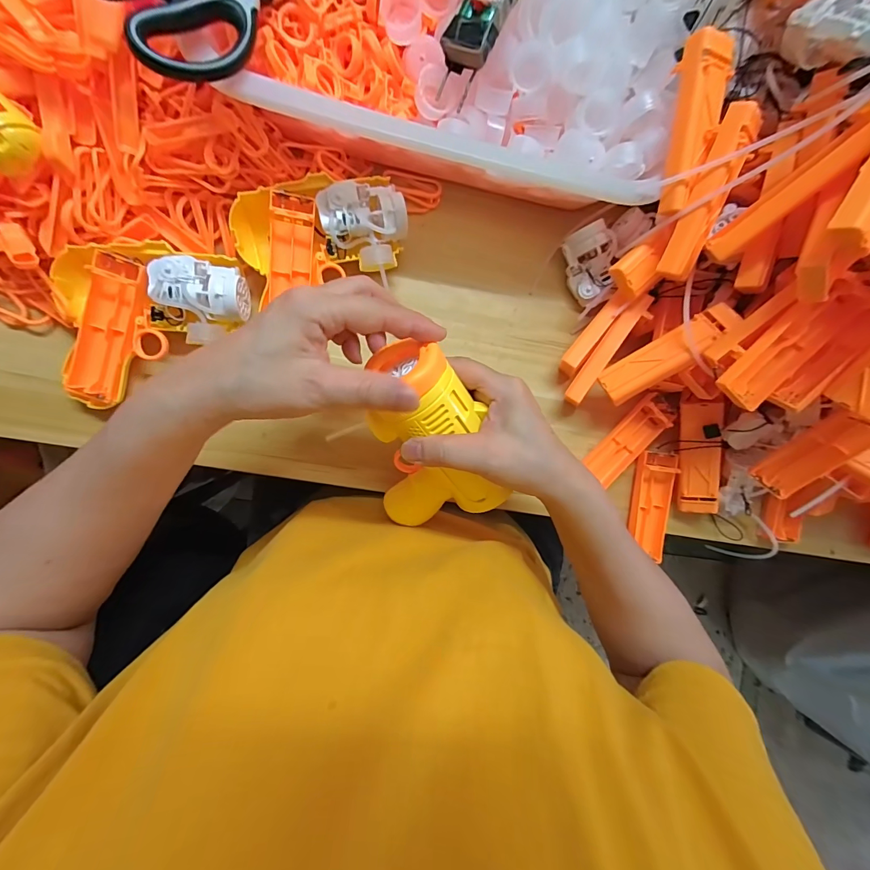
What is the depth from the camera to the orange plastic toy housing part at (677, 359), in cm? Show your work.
Edges: (605, 392), (738, 314)
True span across the view ≈ 12.8 cm
Span in pixels = √((738 - 605)² + (392 - 314)²) = 154 px
Focal length ≈ 390 px
Depth = focal length × true span / span in pixels = 390 × 12.8 / 154 = 32.4 cm
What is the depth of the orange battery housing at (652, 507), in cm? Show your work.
Edges: (675, 454), (656, 562)
True span across the view ≈ 10.7 cm
Span in pixels = √((675 - 656)² + (562 - 454)²) = 110 px
Depth = focal length × true span / span in pixels = 390 × 10.7 / 110 = 37.9 cm
